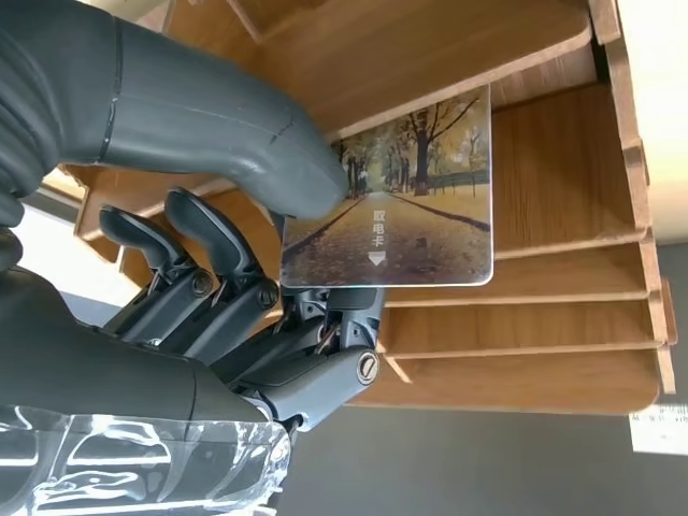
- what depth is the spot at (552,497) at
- 298 millimetres
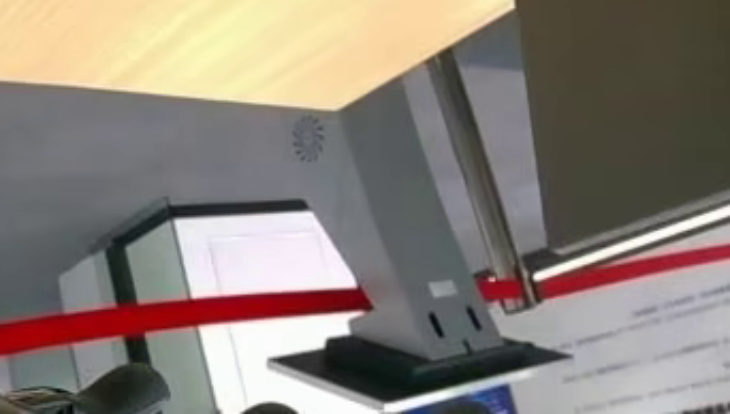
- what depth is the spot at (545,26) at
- 406 millimetres
